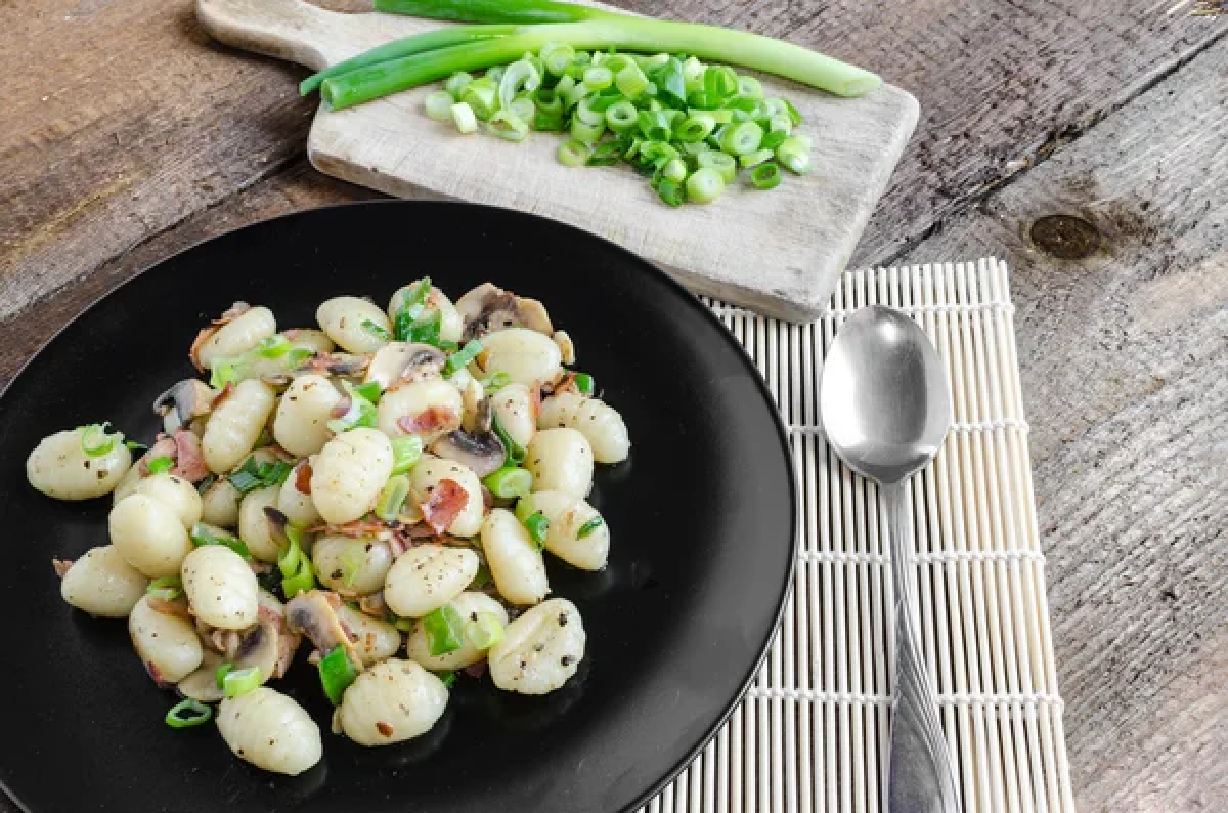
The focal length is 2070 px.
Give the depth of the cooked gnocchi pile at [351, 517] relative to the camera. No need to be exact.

around 58 centimetres

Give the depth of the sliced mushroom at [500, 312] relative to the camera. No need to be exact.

around 66 centimetres

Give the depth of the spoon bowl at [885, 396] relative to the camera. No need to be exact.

around 67 centimetres

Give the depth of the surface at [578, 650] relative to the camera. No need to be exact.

around 58 centimetres

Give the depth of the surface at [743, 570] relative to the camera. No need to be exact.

around 60 centimetres

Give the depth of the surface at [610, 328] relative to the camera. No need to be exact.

around 67 centimetres

